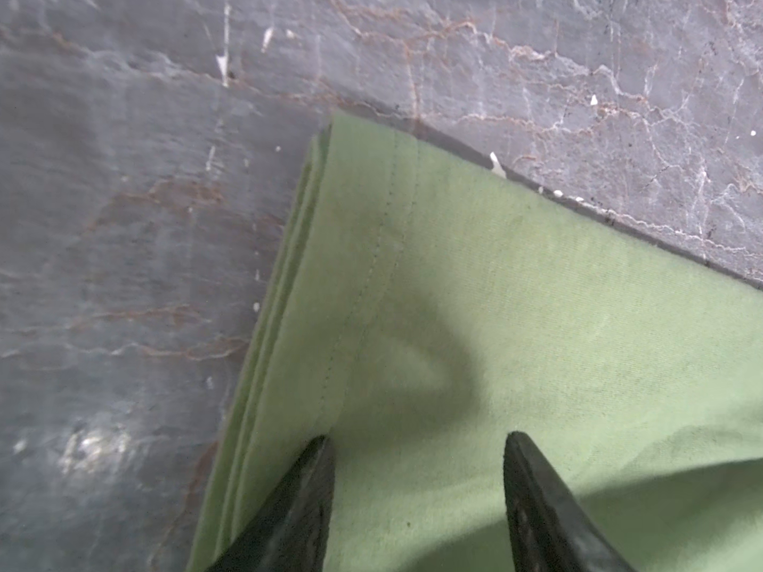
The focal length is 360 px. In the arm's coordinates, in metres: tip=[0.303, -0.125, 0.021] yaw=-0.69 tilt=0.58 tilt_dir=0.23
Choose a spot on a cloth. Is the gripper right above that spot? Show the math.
Cloth: pixel (463, 316)
Spot straight below the gripper: (402, 449)
Gap right in the picture ~ 0.020 m
Gap up in the picture ~ 0.034 m
Picture right, in the arm's axes = (cos(yaw), sin(yaw)) = (cos(-0.69), sin(-0.69)) = (0.771, -0.637)
Picture up, in the arm's axes = (-sin(yaw), cos(yaw)) = (0.637, 0.771)
Move = gap right * picture right + gap up * picture up = 0.020 * (0.771, -0.637) + 0.034 * (0.637, 0.771) = (0.037, 0.013) m
Target = tip + move = (0.303, -0.125) + (0.037, 0.013) = (0.340, -0.112) m
Length of the move = sqrt(0.037**2 + 0.013**2) = 0.039 m
Lined up (within 0.02 m)? 0.039 >= 0.02, so no
